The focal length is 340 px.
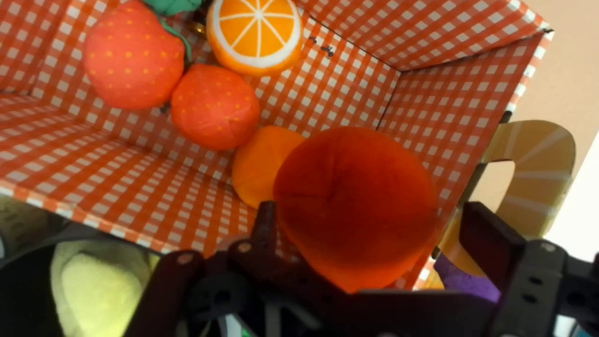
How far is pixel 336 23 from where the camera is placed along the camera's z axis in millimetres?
229

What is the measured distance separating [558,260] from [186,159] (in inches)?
7.92

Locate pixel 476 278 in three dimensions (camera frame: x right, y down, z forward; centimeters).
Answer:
(12.1, 7.5, 23.7)

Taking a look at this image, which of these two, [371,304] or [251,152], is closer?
[371,304]

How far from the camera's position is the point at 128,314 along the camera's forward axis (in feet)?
0.530

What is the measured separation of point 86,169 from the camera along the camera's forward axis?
160 mm

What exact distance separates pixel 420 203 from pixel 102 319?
0.153 m

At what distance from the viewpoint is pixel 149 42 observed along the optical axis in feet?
0.563

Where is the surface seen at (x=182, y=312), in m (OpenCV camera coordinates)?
(-0.030, 0.037, 0.089)

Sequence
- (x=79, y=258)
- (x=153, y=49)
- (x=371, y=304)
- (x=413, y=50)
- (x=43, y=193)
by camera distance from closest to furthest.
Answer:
(x=371, y=304)
(x=43, y=193)
(x=79, y=258)
(x=153, y=49)
(x=413, y=50)

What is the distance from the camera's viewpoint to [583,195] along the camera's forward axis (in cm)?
31.5

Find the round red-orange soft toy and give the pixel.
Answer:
[353, 196]

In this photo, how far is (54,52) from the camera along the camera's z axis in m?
0.203

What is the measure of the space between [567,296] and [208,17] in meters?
0.201

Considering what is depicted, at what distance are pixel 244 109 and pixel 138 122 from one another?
77 millimetres

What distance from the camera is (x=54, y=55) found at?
0.203m

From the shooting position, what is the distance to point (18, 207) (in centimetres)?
17.4

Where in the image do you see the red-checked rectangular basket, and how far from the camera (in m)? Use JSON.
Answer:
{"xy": [103, 173], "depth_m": 0.164}

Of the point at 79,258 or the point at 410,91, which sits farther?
the point at 410,91
